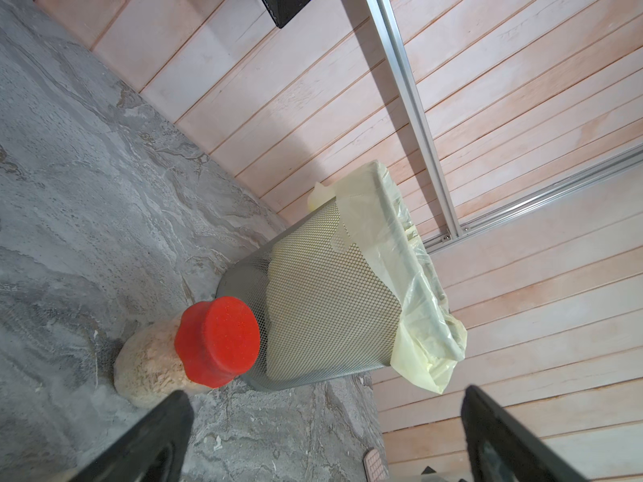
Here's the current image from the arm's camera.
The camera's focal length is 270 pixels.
How far from the camera would you say the spot at pixel (298, 43) is (cm)? A rough figure will do. Approximately 46 centimetres.
How far from the camera would you say the spot at pixel (468, 61) is (cm)? A rough figure will do. Approximately 51 centimetres.
How far from the camera would you say the spot at pixel (35, 287) is (cm)? A rough figure will do. Approximately 24 centimetres.
How far from the camera would you say the spot at pixel (630, 76) is (cm)? A rough figure will do. Approximately 56 centimetres.
